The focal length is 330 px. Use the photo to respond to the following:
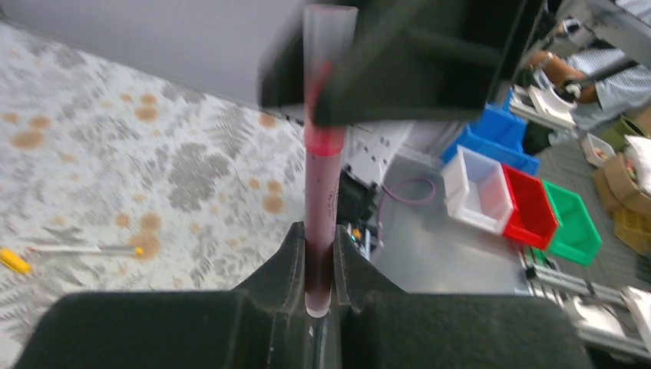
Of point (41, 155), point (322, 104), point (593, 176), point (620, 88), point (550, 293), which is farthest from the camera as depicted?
point (593, 176)

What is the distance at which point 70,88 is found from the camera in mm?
605

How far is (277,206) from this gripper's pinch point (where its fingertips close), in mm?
468

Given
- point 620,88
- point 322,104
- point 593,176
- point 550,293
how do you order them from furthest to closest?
1. point 593,176
2. point 620,88
3. point 550,293
4. point 322,104

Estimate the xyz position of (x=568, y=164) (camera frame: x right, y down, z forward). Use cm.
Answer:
(216.5, -20.7, 293.1)

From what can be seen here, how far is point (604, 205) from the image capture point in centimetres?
275.7

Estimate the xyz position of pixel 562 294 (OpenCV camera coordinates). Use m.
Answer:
(0.521, 0.235, 0.724)

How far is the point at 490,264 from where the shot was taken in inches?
27.89

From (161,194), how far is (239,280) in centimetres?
19.4

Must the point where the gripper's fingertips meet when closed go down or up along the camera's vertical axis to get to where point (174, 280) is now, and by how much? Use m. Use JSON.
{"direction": "down", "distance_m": 0.115}

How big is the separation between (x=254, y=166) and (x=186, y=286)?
0.258 meters

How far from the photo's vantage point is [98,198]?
1.657ft

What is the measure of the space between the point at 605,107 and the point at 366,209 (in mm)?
1273

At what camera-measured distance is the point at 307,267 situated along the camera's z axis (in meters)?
0.118

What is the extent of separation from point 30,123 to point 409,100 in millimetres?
684

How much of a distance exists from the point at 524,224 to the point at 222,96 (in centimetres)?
77.2

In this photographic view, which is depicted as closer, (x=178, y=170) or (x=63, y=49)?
(x=178, y=170)

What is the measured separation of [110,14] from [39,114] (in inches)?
10.41

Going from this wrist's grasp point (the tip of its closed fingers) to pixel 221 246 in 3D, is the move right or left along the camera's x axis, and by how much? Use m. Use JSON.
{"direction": "left", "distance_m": 0.167}

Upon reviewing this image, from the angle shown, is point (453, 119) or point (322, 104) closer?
point (322, 104)

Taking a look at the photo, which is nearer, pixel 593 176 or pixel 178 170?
pixel 178 170

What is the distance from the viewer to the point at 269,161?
0.665m

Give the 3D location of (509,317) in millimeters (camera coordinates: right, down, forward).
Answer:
(19, 13, 33)

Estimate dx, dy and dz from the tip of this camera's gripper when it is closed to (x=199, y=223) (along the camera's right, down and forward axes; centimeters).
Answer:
(-20.7, 3.9, 39.0)

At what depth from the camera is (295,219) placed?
23.87 inches

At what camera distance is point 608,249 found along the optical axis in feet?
7.972

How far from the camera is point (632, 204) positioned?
263.8cm
